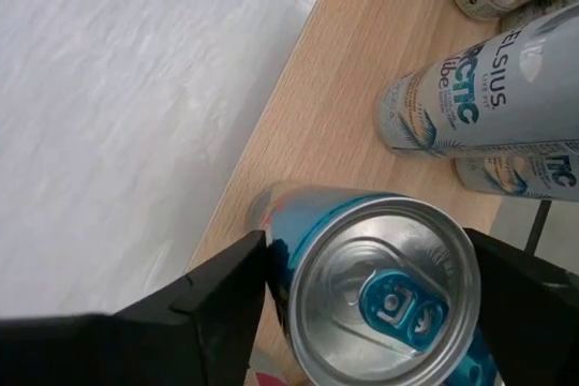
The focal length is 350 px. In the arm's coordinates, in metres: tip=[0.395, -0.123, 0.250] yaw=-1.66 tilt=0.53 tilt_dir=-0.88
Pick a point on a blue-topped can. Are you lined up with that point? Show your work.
Blue-topped can: at (377, 295)
Where the gripper would land: (359, 250)
Offset right in the picture ≈ -0.007 m (measured parallel to the ground, though from here the point appears right of the landing spot)
Offset up in the picture ≈ -0.007 m
Picture right, in the arm's axes = (cos(yaw), sin(yaw)) = (cos(-1.66), sin(-1.66)) = (-0.089, -0.996)
Picture up, in the arm's axes = (-sin(yaw), cos(yaw)) = (0.996, -0.089)
Move = offset right × picture right + offset up × picture up = -0.007 × (-0.089, -0.996) + (-0.007) × (0.996, -0.089) = (-0.006, 0.008) m
Goal = tip + move = (0.395, -0.123) + (-0.006, 0.008) = (0.389, -0.115) m
Distance to move = √((-0.006)² + 0.008²) = 0.010 m
Lined up (within 0.02 m)? 0.010 < 0.02, so yes
